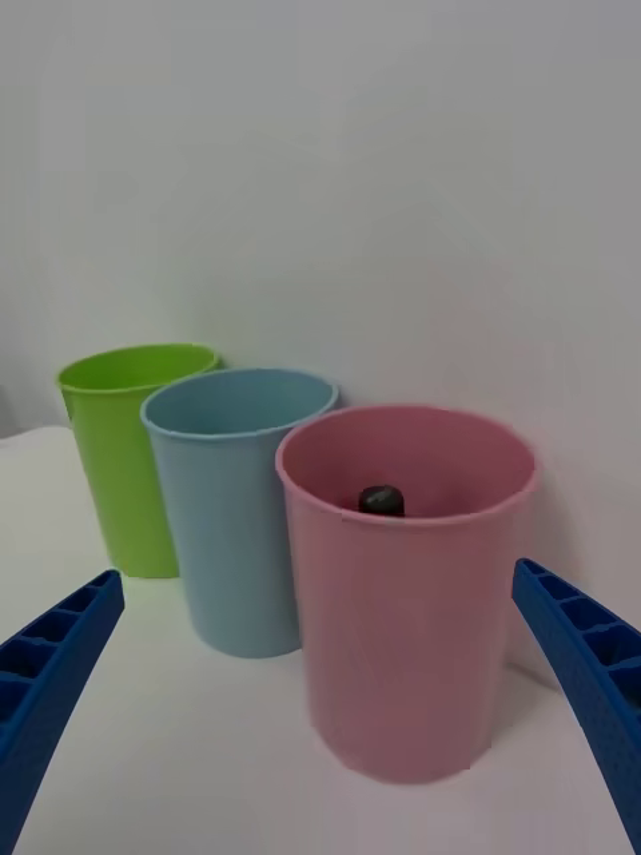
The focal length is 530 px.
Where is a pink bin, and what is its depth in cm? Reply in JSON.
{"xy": [401, 643], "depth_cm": 30.6}
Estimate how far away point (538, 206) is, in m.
0.322
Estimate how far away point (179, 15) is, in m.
0.466
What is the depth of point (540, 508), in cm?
38.5
